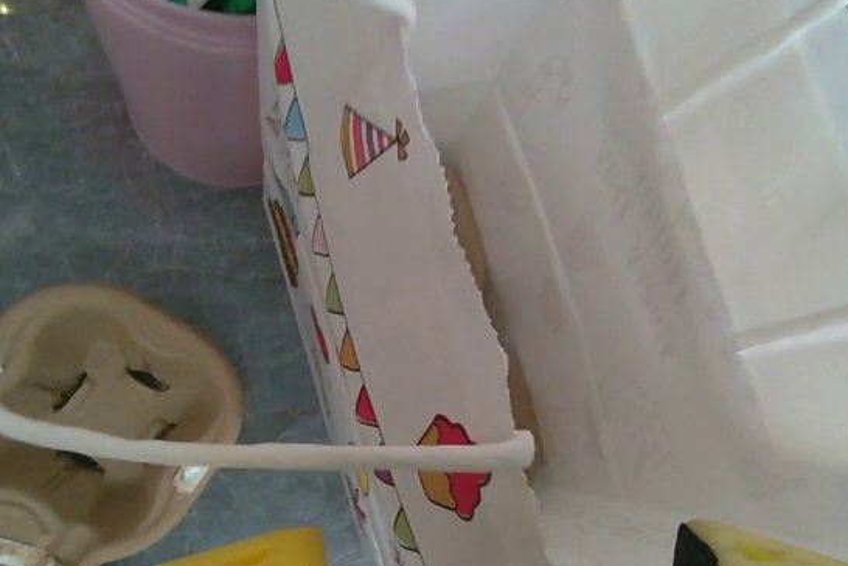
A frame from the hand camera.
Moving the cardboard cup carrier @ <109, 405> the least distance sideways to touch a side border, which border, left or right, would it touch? Left.
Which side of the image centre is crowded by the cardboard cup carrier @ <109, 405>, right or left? Left.
